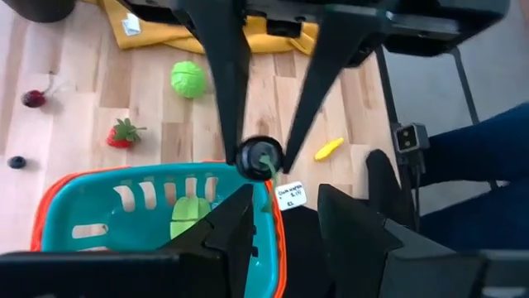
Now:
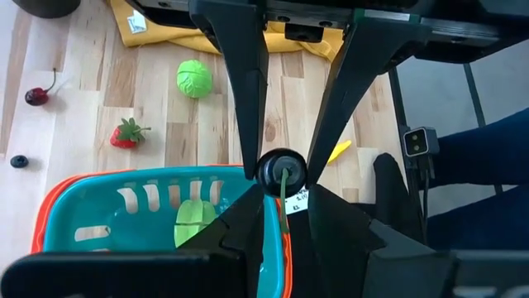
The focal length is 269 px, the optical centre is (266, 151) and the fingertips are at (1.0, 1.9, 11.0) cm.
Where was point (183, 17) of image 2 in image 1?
[168, 14]
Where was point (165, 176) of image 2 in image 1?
[161, 173]
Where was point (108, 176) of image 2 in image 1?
[104, 174]
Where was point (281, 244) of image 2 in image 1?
[275, 239]
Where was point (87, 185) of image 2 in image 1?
[83, 183]
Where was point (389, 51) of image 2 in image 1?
[355, 42]
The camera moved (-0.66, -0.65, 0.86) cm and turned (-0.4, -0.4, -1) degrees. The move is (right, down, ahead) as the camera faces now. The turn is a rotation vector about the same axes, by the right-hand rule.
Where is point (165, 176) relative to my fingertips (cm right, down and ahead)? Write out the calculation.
Match in image 1: (161, 173)
Lens distortion: small
With the camera's turn undone = (161, 173) rotated by (0.4, 0.4, 1) degrees = (163, 169)
Parallax in y = 169 − 176 = -7 px, too small to triangulate
Depth by eye ≈ 27.6 cm
Right of the camera = (x − centre x) × depth ÷ focal length = (165 − 266) × 27.6 ÷ 269 = -10.4 cm
Down from the camera = (y − centre y) × depth ÷ focal length = (176 − 151) × 27.6 ÷ 269 = 2.6 cm
Offset = (right, down, depth) − fingertips = (-10.4, 2.6, 27.6) − (1.0, 1.9, 11.0) = (-11.4, 0.7, 16.6) cm
Is that point where the fingertips would close? no
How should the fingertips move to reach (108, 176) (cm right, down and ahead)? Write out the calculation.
Match in image 1: (104, 174)
Lens distortion: small
With the camera's turn undone = (104, 174) rotated by (0.4, 0.4, 1) degrees = (106, 169)
Parallax in y = 169 − 176 = -7 px, too small to triangulate
Depth by eye ≈ 25.5 cm
Right of the camera = (x − centre x) × depth ÷ focal length = (108 − 266) × 25.5 ÷ 269 = -15.0 cm
Down from the camera = (y − centre y) × depth ÷ focal length = (176 − 151) × 25.5 ÷ 269 = 2.4 cm
Offset = (right, down, depth) − fingertips = (-15.0, 2.4, 25.5) − (1.0, 1.9, 11.0) = (-16.0, 0.5, 14.5) cm
Is that point where the fingertips would close? no
